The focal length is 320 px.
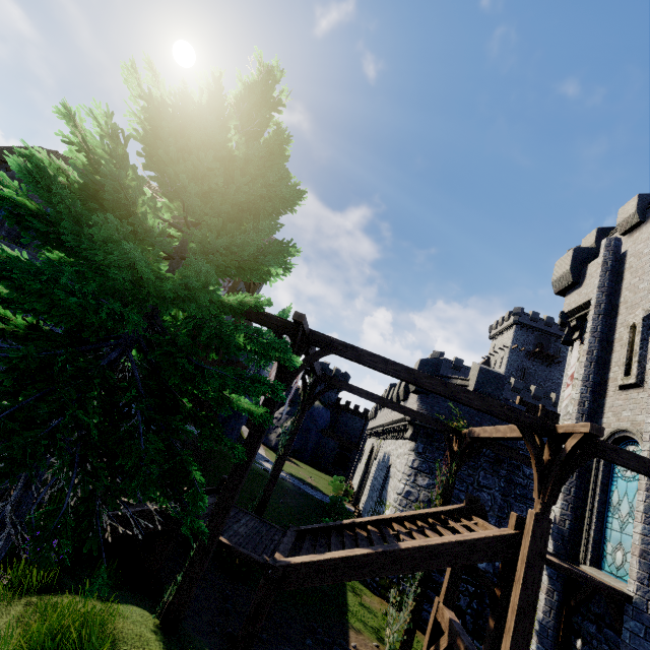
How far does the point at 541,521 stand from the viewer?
6.52m

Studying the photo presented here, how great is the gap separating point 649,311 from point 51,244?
1529cm

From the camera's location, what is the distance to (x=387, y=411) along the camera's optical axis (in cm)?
3034

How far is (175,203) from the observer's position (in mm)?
4996

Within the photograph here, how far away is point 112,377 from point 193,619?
6535 mm

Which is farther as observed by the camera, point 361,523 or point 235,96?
point 361,523

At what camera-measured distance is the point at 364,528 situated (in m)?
10.3

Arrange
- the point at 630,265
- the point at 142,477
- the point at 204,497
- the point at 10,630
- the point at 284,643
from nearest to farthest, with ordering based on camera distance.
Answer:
the point at 142,477
the point at 204,497
the point at 10,630
the point at 284,643
the point at 630,265

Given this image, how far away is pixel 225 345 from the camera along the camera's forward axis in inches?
203

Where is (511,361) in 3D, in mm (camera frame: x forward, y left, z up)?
(56438, -32363, -6261)

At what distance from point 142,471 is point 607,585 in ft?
33.2

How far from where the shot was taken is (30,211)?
3.53 meters

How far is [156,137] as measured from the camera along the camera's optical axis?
15.5 feet

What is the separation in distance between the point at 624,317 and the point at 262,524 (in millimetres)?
14190

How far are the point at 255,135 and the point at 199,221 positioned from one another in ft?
6.96

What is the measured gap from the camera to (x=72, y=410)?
3.46m

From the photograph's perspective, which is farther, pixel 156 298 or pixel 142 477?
pixel 156 298

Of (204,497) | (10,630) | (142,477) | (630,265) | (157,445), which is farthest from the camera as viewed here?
(630,265)

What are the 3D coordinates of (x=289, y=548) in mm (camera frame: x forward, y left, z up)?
(8836, 953, -6089)

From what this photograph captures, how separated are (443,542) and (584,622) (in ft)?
17.5

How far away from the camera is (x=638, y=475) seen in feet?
29.5

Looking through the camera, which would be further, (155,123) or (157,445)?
(155,123)

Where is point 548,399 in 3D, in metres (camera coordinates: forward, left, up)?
(48.38, -33.33, -11.11)
